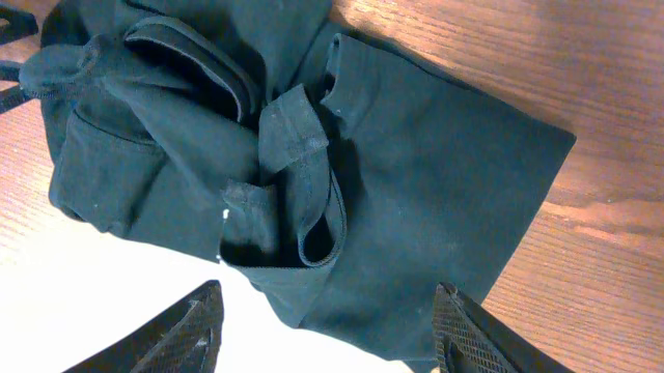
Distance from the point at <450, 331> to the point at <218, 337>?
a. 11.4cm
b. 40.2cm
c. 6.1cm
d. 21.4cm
c
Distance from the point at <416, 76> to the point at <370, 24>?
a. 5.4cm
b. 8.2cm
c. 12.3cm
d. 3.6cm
a
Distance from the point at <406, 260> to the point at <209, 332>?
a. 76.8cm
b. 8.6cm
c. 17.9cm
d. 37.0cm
c
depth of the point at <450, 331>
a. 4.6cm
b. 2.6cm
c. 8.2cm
c
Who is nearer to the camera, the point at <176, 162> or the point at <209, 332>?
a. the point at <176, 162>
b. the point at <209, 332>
b
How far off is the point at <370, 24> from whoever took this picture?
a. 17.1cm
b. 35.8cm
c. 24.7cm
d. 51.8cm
c
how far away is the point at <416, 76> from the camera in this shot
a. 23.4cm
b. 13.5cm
a
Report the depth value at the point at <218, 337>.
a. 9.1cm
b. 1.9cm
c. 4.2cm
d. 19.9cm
a
